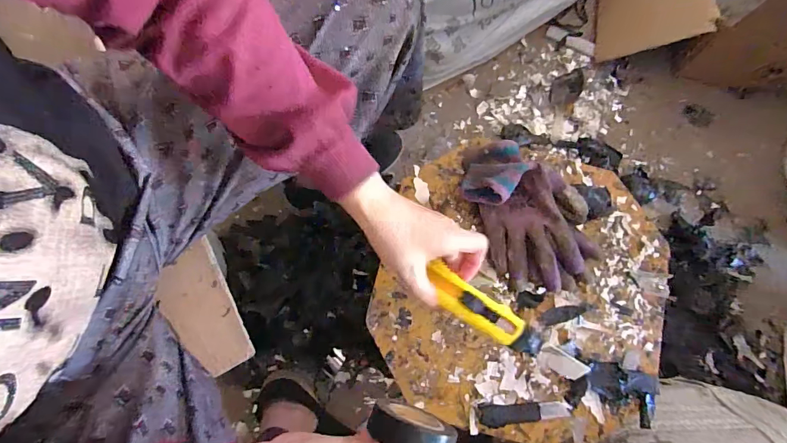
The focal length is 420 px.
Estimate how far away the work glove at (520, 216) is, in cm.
51.2
